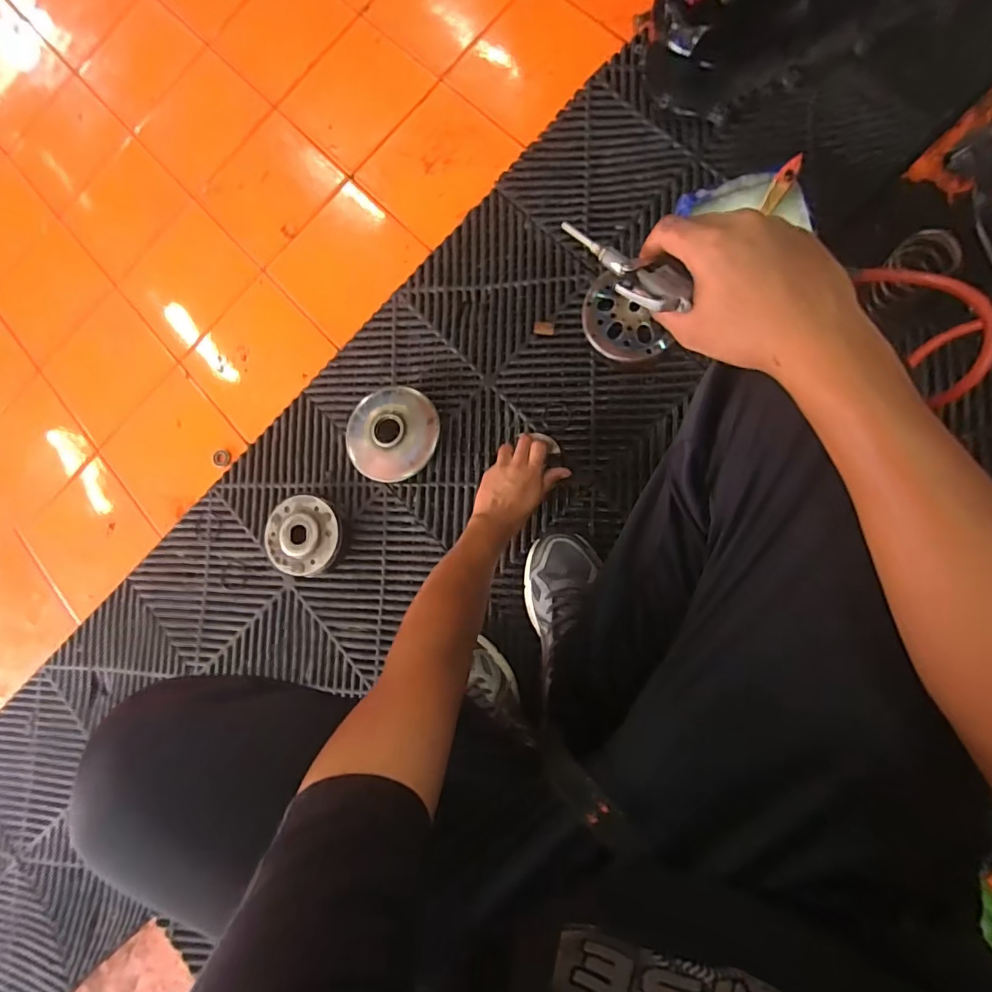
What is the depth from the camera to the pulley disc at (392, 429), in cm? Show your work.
Edge pixels: (392, 386), (392, 483)
Real size across the line of sight: about 13.9 cm
Size in pixels = 483 - 386 = 97 px
Focal length: about 520 px
Depth = focal length * real size / size in pixels = 520 * 13.9 / 97 = 74.5 cm
